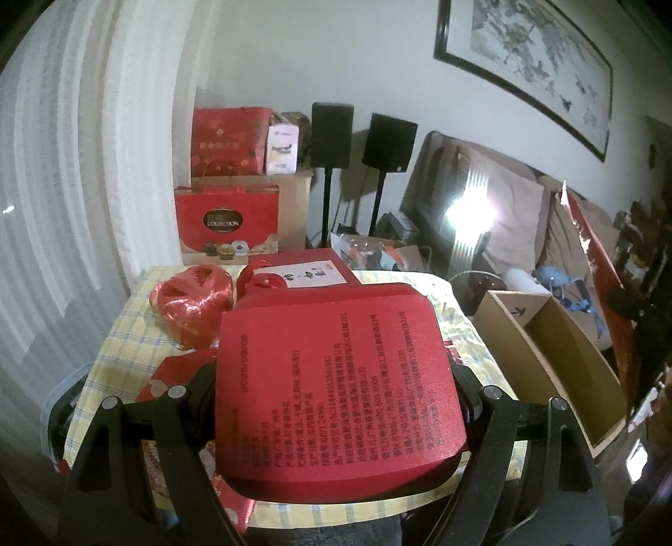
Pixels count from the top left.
**How far is it from the spot at pixel (489,188) over to the spot at pixel (428,159), in centimetres? Digits only.**
32.0

**Please report the distance between the lens and the spot at pixel (319,176). I need it in centimetres. Digits only.**
109.1

**How far does the camera sit from the spot at pixel (489,188), in centimetres? Digits only.**
89.0

**How far apart are the spot at pixel (214,221) and the spot at pixel (388,91) in real space, point to point, in centimetres? Digits only.**
90.7

**Give me the depth of the spot at pixel (214,221). I need it in centimetres. Digits only.**
66.6

**Which object, the spot at pixel (428,159) or the spot at pixel (300,227), has more distance to the camera?**
spot at pixel (428,159)

**how far away is the spot at pixel (388,91) from the camera in this shot
I need it in centimetres. Digits only.**
92.9

**What's the distance to the spot at pixel (399,384) from the camera position, in centimetres? Digits only.**
6.8

